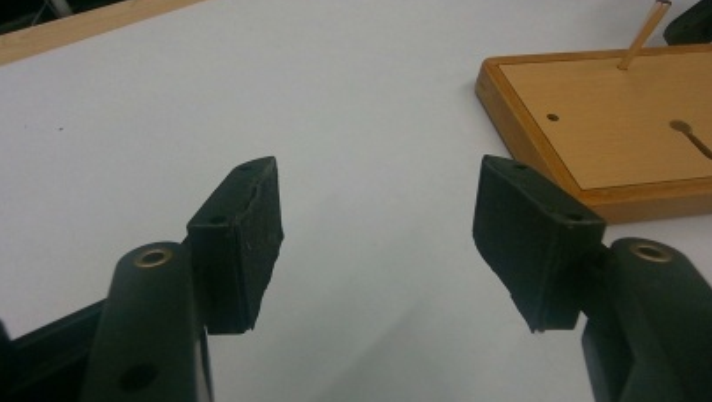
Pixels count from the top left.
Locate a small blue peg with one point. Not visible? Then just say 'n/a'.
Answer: n/a
